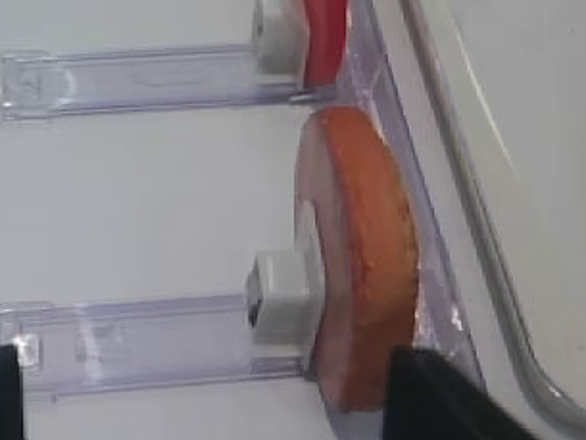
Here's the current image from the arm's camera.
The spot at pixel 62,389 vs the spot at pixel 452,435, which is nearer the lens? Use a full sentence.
From the camera's viewpoint, the closer of the spot at pixel 62,389 and the spot at pixel 452,435 is the spot at pixel 452,435.
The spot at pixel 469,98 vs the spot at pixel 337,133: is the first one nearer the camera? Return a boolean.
false
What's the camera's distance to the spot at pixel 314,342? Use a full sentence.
From where the picture was taken, the spot at pixel 314,342 is about 0.317 m away.
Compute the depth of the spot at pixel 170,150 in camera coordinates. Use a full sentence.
The camera is separated from the spot at pixel 170,150 by 0.389 m.
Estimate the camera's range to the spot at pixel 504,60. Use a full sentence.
In camera coordinates, the spot at pixel 504,60 has a depth of 0.418 m.
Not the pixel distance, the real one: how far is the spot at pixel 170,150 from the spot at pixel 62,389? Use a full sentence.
A straight line from the spot at pixel 170,150 to the spot at pixel 62,389 would be 0.110 m long.
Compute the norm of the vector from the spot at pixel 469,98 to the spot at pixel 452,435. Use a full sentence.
In the real scene, the spot at pixel 469,98 and the spot at pixel 452,435 are separated by 0.321 m, point to point.
